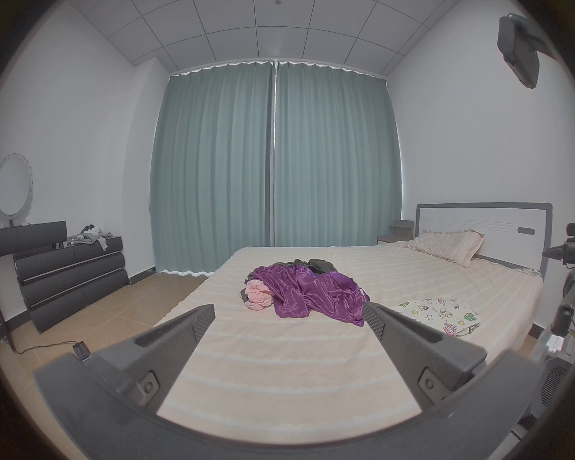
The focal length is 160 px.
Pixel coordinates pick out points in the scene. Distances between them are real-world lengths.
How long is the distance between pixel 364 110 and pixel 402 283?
2186mm

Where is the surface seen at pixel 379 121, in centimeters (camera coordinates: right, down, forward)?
(124.8, -147.2, 171.4)

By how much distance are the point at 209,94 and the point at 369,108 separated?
7.043ft

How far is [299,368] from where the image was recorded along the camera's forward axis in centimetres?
27.8

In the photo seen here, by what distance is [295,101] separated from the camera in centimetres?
162.7

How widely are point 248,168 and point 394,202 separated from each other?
75.01 inches

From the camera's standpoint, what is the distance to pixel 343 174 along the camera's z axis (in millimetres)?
1768

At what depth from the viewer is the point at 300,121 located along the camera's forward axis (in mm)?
1661

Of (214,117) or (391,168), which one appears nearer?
(214,117)

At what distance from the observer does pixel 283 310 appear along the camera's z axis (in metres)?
0.488

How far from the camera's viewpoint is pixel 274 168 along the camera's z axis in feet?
5.586

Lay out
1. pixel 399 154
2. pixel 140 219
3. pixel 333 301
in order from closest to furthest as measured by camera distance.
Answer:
1. pixel 333 301
2. pixel 140 219
3. pixel 399 154

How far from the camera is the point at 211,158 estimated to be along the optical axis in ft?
5.425

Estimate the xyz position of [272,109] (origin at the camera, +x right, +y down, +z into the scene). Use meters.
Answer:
(-0.182, -1.444, 1.617)

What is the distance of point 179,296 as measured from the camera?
4.253 feet

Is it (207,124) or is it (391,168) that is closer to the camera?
(207,124)

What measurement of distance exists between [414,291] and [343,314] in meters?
0.393

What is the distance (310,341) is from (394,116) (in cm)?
278.2

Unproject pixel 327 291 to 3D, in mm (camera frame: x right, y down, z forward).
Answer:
(147, 225, 553)

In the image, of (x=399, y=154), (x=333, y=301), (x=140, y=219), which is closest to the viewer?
(x=333, y=301)

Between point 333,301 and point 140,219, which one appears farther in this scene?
point 140,219

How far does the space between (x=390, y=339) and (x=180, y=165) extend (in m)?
2.238

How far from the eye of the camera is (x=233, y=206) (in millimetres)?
1724
